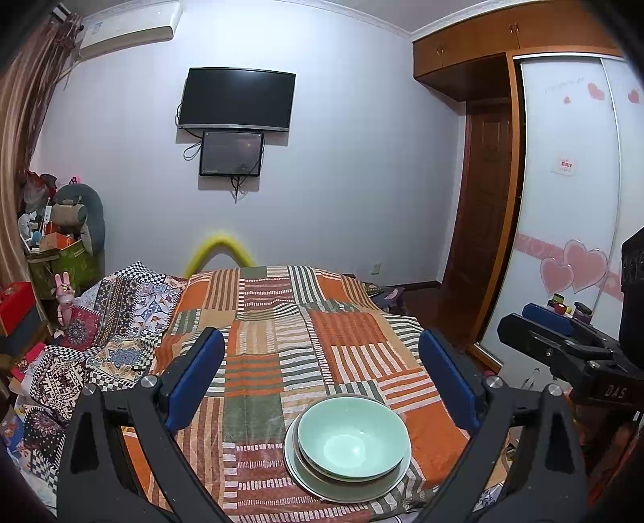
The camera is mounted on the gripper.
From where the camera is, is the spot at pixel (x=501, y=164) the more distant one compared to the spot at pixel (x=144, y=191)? yes
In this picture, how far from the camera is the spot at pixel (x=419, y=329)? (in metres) roughly 0.66 metres
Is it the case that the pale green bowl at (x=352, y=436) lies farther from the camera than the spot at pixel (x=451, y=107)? no
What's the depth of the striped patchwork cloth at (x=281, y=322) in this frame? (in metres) roughly 0.64 metres
